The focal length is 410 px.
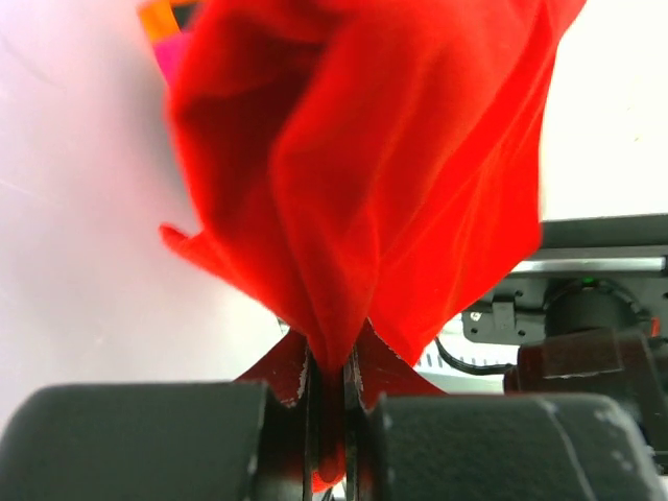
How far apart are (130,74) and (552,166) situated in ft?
1.074

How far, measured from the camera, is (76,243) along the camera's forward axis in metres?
0.278

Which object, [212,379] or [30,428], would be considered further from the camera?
[212,379]

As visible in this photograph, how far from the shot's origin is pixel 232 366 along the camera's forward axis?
412 mm

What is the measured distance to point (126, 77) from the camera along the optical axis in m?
0.314

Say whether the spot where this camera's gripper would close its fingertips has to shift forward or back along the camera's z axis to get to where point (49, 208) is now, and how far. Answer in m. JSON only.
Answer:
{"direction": "forward", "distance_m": 0.113}

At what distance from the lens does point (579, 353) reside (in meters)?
0.221

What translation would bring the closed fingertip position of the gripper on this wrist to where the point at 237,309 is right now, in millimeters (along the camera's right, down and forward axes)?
(-104, 40, 272)

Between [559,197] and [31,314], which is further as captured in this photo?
[559,197]

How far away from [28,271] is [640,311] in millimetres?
411

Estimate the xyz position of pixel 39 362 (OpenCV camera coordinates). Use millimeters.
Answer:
(-190, 70, 255)

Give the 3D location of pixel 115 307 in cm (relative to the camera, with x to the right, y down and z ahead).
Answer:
(-16.7, 4.1, 30.2)

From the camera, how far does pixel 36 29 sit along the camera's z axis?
0.258 meters

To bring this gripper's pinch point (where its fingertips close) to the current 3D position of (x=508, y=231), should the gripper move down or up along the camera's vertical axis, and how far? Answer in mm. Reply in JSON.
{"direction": "up", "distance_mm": 34}

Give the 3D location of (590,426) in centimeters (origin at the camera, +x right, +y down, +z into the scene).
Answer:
(1.9, 1.4, 3.1)

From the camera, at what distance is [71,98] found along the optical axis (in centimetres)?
27.6

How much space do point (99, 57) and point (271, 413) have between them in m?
0.344

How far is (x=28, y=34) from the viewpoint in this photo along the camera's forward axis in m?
0.254

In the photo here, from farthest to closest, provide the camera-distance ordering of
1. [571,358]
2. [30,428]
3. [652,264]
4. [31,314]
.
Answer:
[652,264] > [31,314] > [571,358] > [30,428]

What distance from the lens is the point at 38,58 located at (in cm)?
25.9

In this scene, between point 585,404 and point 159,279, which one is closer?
point 585,404

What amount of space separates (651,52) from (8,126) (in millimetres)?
390

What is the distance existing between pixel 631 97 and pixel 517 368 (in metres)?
0.187

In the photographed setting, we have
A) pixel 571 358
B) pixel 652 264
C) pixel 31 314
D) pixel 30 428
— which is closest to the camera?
pixel 30 428

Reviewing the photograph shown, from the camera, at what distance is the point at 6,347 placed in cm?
24.0

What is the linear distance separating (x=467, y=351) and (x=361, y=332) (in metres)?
0.320

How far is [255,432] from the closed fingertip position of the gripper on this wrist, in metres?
0.118
